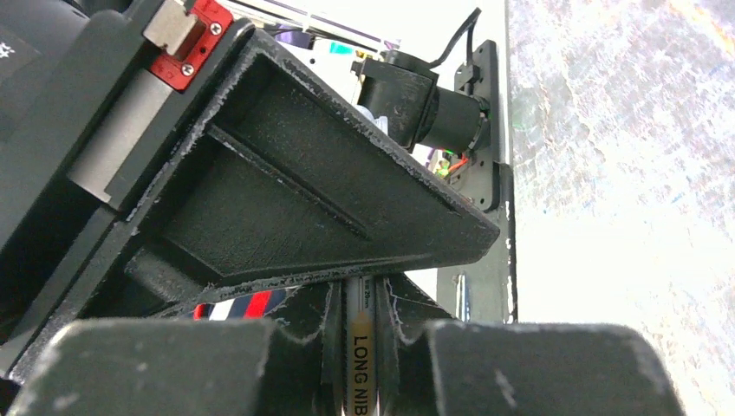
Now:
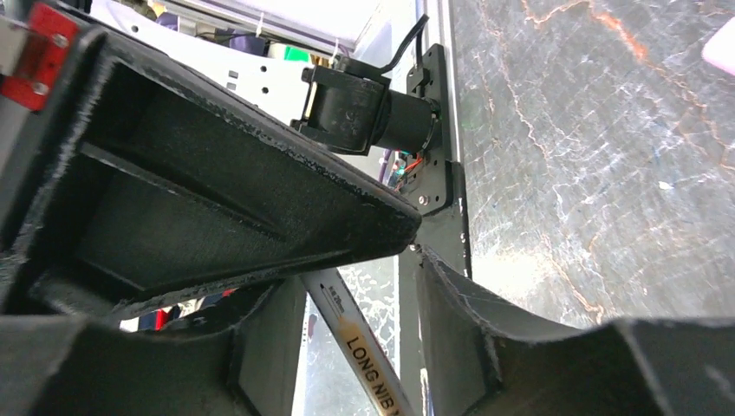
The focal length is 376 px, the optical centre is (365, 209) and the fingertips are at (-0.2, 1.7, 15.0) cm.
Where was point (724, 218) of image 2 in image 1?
out of view
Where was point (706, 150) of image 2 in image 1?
out of view
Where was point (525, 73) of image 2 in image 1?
[587, 71]
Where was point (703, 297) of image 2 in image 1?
out of view
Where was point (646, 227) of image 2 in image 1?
[728, 243]
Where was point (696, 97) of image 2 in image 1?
out of view
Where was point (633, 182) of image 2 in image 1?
[714, 193]
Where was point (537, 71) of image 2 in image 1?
[602, 69]
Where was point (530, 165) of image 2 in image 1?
[588, 170]
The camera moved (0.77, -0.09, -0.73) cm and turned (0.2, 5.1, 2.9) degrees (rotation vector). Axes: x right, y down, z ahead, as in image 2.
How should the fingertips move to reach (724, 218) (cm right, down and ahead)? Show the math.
Match in image 1: out of view, so can't triangulate
Depth ≈ 17.7 cm
Right of the camera ≈ 17.1 cm
Down from the camera ≈ 0.5 cm
Offset = (right, down, depth) - fingertips = (17.1, 0.5, 17.7) - (-0.2, 1.7, 15.0) = (17.3, -1.2, 2.7) cm
Is that point where the fingertips would close? no
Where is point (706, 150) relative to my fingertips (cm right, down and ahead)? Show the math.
Match in image 1: out of view, so can't triangulate
Depth ≈ 18.8 cm
Right of the camera ≈ 17.3 cm
Down from the camera ≈ -3.0 cm
Offset = (right, down, depth) - fingertips = (17.3, -3.0, 18.8) - (-0.2, 1.7, 15.0) = (17.5, -4.7, 3.8) cm
Is that point where the fingertips would close? no
